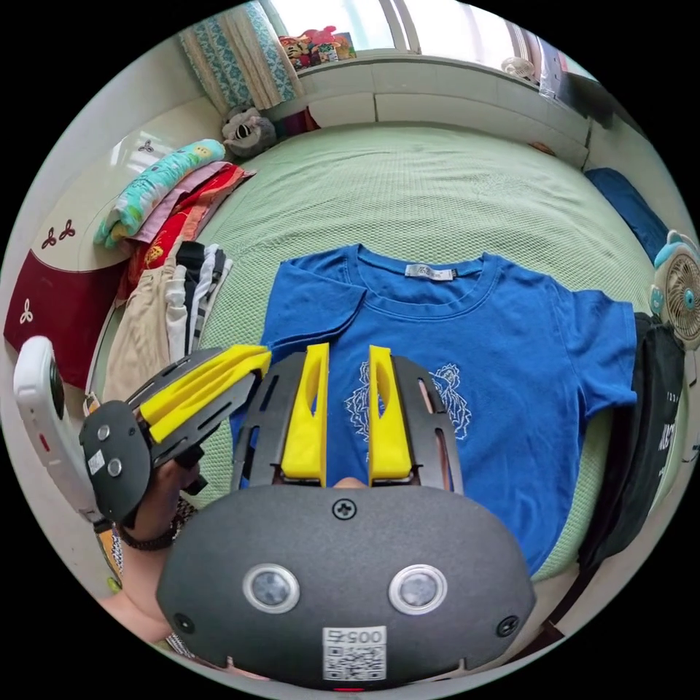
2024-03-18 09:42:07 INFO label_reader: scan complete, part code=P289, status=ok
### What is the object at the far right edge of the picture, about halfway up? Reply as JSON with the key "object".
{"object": "small fan"}

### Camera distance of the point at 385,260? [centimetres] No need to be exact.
Approx. 27 cm.

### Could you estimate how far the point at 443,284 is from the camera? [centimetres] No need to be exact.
Approx. 24 cm.

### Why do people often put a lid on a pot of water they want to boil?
To keep the heat in so it boils faster

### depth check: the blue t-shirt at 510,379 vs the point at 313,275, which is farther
The point at 313,275.

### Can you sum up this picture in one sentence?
A fisheye view shows hand-held grippers with yellow fingertips over a bed where a blue T-shirt is spread out, with other clothes and folded fabrics around it.

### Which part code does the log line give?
The part code in the log line is P289.

